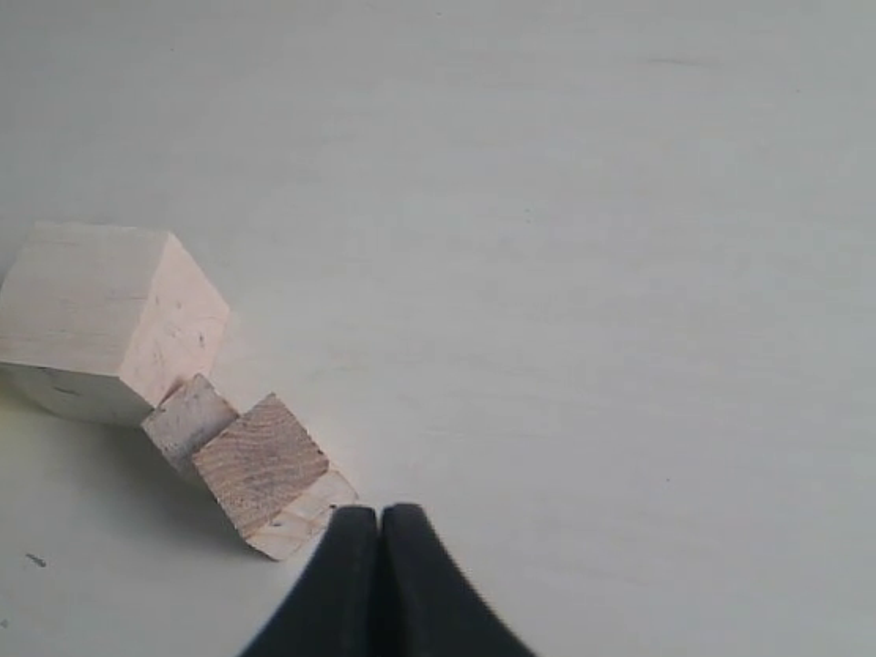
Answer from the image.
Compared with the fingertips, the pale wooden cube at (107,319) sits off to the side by 12.0 centimetres left.
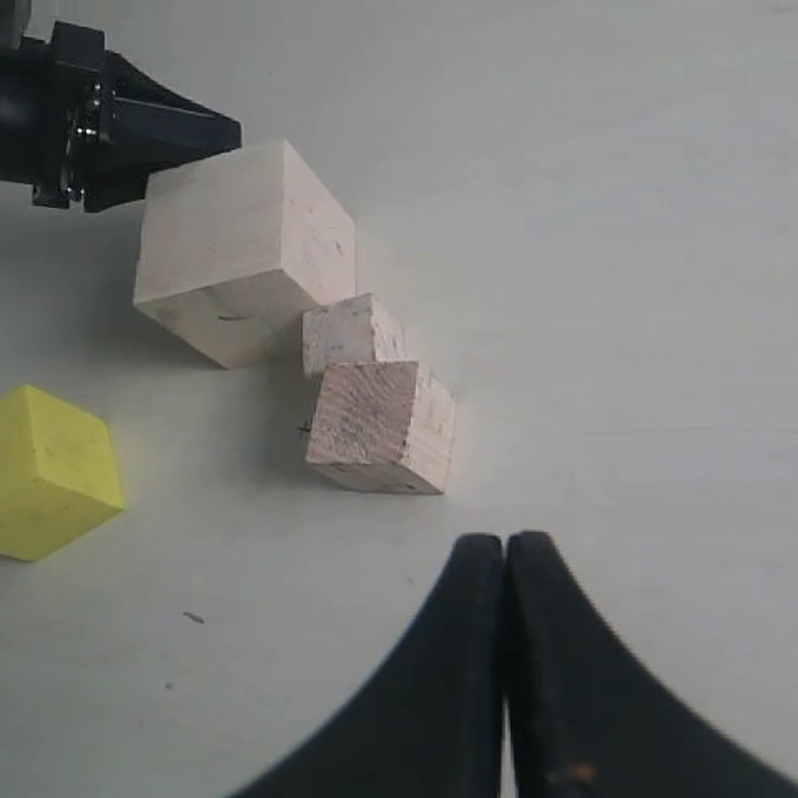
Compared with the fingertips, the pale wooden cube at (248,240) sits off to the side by 11.4 centimetres left.
